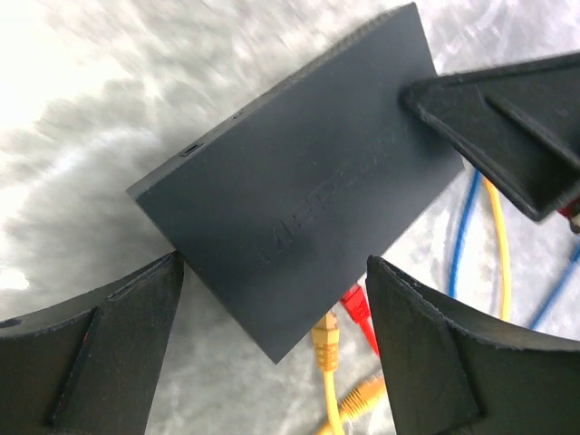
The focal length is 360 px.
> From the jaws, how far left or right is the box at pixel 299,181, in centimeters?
1.0 cm right
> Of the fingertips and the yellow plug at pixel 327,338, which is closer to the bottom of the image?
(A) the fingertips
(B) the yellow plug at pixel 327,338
B
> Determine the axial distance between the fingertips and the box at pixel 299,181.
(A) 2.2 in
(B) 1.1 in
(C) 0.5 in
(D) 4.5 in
B
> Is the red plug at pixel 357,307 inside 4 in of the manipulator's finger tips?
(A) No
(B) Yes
B
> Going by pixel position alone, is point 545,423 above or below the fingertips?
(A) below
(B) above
A
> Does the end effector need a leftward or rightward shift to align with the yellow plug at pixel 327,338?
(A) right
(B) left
A
